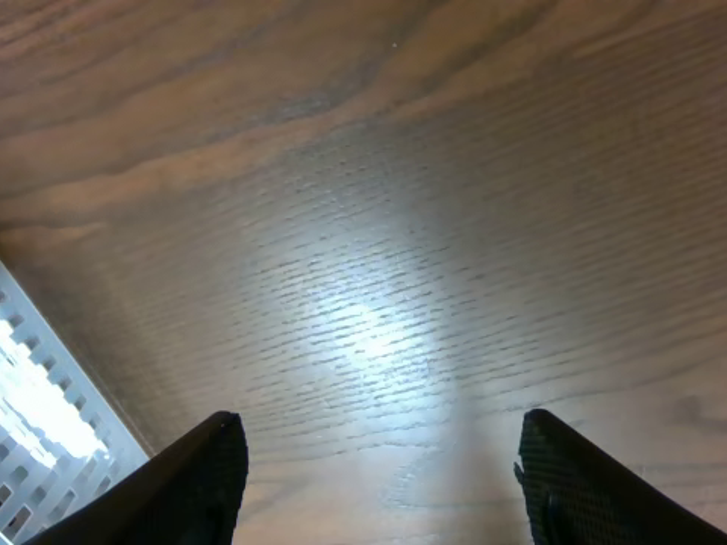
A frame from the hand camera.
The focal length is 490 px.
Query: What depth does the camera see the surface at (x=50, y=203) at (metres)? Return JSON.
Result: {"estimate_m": 0.233}
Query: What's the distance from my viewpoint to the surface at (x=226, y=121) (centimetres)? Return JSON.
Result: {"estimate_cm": 20.8}
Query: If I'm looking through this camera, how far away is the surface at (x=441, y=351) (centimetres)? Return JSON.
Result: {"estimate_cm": 24.9}
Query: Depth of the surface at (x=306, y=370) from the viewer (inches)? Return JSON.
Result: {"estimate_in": 10.3}
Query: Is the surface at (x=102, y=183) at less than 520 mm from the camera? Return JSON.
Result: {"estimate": true}
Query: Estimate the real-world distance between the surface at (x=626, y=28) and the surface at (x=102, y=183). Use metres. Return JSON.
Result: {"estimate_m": 0.228}
